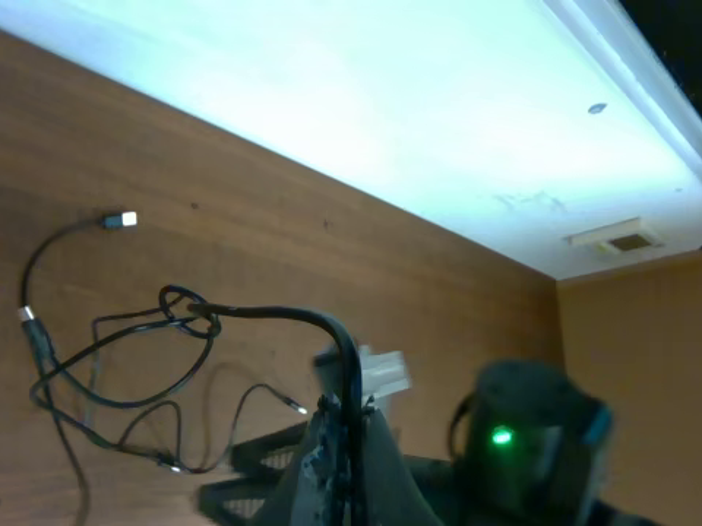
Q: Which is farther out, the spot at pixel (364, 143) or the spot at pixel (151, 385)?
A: spot at pixel (364, 143)
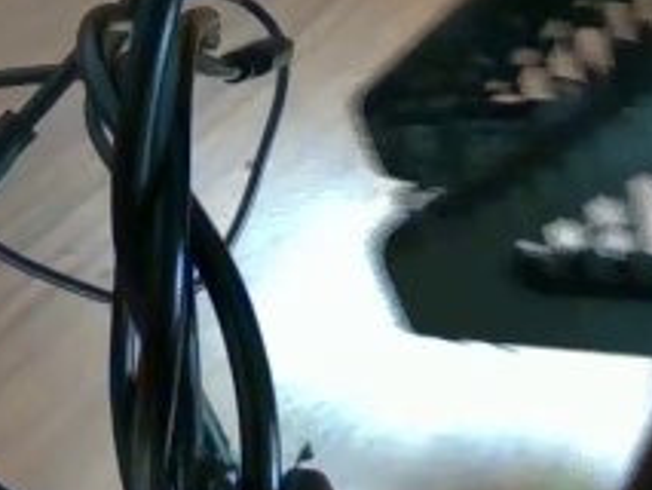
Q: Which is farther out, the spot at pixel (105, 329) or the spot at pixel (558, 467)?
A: spot at pixel (558, 467)
